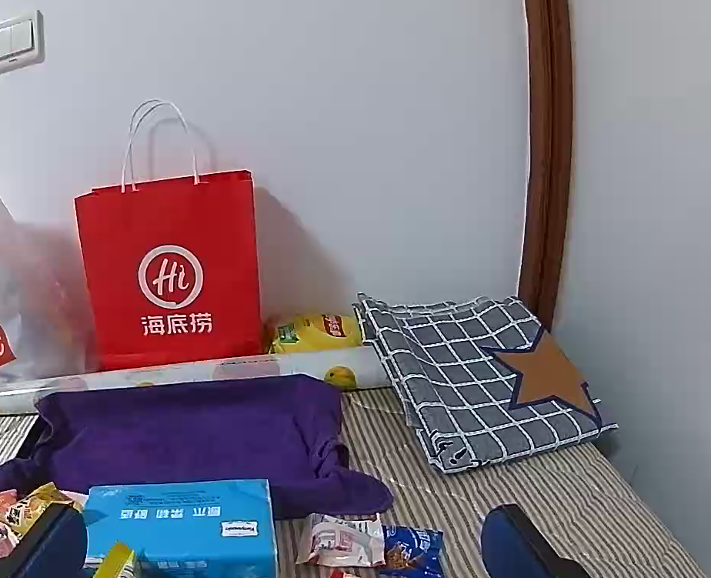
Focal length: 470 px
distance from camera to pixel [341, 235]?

around 712 millimetres

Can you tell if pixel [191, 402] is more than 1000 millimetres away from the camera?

no

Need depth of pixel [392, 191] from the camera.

around 708 millimetres

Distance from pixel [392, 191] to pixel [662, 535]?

around 574 millimetres

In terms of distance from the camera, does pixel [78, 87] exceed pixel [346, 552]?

yes

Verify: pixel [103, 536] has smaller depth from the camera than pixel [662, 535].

yes

